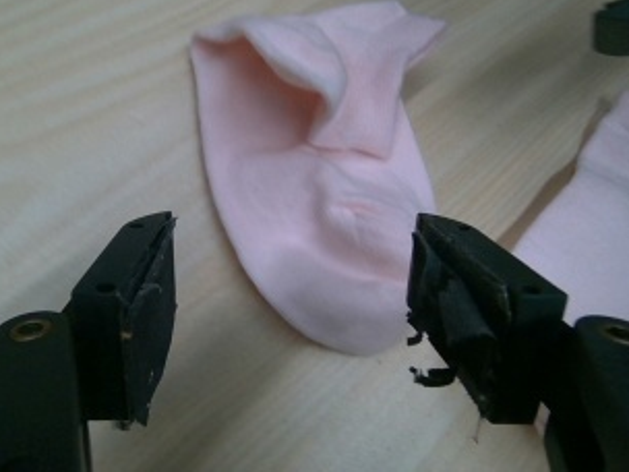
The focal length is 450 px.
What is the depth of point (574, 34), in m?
0.221
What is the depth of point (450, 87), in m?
0.186
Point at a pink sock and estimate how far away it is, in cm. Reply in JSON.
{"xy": [607, 243], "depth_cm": 16.7}
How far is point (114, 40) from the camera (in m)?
0.158
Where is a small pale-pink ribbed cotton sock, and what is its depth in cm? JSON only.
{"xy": [319, 185], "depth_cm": 14.6}
